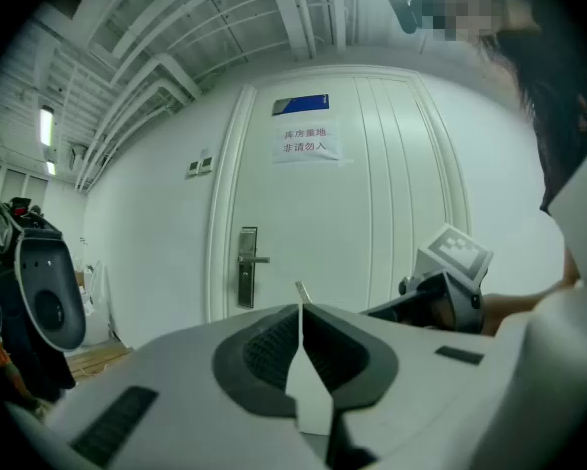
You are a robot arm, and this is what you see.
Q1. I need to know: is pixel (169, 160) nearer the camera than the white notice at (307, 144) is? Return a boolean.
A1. False

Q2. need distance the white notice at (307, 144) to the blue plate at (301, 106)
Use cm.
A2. ~24.7 cm.

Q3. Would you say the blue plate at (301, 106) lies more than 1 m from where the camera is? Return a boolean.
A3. False

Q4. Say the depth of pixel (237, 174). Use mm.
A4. ~641 mm.

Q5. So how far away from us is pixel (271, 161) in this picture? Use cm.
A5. ~60.1 cm.

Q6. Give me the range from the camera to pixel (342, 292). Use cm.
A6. ~49.2 cm.

